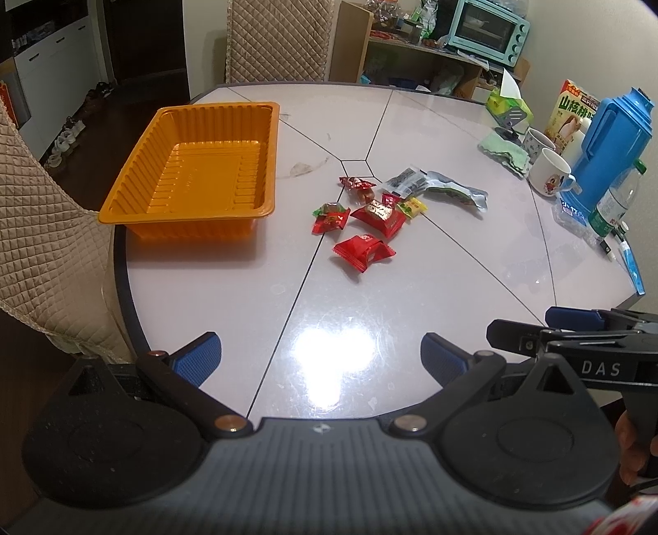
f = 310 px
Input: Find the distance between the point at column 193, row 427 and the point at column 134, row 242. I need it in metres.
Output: Close to 0.375 metres.
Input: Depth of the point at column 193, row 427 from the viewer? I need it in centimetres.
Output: The camera is 5.5 centimetres from the point at column 193, row 427.
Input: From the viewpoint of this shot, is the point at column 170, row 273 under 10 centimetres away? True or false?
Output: false
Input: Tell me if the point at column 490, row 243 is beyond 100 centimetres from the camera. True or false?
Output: false
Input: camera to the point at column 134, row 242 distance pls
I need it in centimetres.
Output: Roughly 35.3 centimetres.
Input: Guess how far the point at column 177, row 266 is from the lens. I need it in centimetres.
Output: About 34.2 centimetres from the camera.
